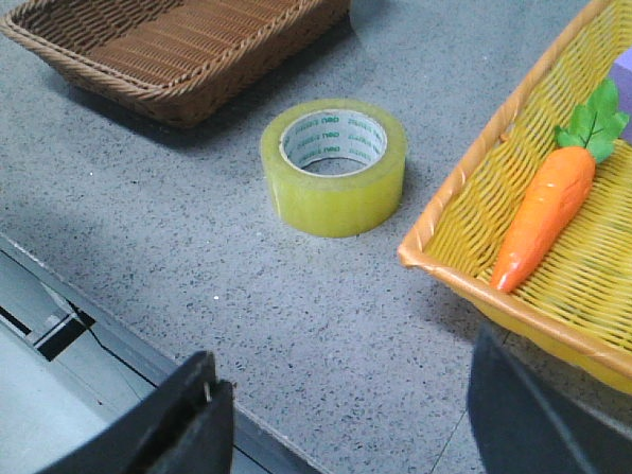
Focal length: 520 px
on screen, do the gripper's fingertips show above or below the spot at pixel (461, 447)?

Above

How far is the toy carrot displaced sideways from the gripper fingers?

Right: 15 centimetres

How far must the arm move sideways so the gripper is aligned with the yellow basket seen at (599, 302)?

Right: 17 centimetres

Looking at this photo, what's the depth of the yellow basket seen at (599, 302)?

Roughly 34 centimetres

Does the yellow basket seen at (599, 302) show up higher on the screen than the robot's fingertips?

Yes

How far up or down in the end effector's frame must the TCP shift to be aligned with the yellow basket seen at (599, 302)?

Down: 9 centimetres

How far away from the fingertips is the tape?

Roughly 26 centimetres

